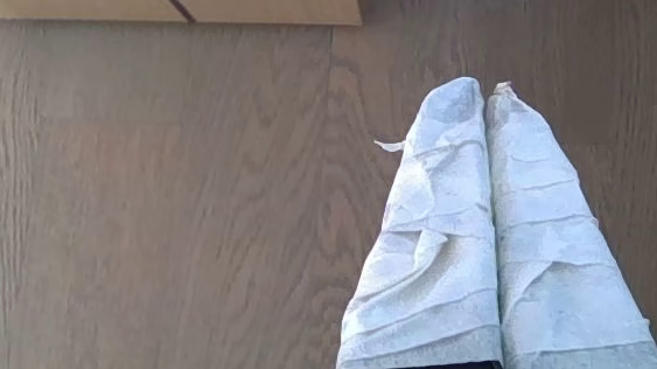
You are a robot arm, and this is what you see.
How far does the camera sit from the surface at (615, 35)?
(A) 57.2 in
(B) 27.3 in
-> B
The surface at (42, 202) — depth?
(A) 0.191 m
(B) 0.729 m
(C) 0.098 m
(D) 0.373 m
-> B
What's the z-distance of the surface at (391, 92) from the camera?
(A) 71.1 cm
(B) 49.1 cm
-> A
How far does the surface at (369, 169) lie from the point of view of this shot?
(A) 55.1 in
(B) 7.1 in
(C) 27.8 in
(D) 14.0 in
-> C
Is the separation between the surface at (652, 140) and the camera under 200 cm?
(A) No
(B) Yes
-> B
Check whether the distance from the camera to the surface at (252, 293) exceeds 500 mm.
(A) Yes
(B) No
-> A
